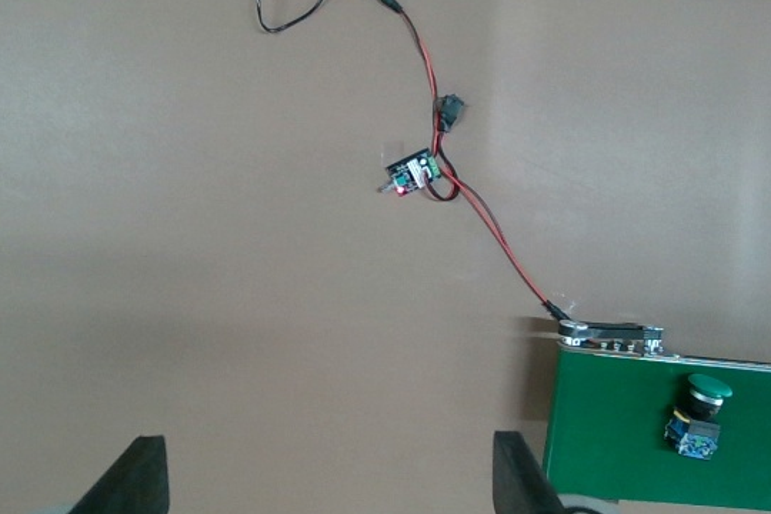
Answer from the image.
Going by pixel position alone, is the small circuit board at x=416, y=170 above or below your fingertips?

above

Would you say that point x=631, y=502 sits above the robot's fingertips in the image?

no

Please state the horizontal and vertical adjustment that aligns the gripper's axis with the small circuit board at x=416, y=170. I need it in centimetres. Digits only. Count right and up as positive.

(+6.0, +9.6)

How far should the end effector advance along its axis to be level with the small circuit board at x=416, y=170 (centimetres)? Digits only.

43.2

